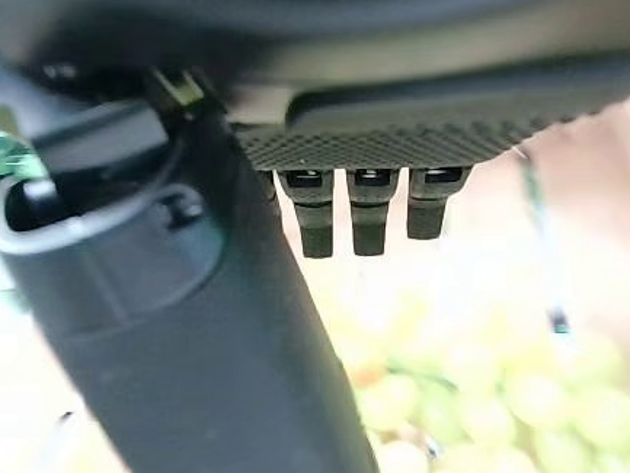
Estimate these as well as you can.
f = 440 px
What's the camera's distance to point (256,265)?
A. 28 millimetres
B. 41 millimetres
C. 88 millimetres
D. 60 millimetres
D
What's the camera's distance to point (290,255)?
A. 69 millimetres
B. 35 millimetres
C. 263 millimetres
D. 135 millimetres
A
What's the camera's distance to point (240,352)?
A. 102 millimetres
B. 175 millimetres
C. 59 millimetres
C
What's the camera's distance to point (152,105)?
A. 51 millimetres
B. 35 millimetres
A
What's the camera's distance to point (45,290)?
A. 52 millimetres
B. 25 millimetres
A
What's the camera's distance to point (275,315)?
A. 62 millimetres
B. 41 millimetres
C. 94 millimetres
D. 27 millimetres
A
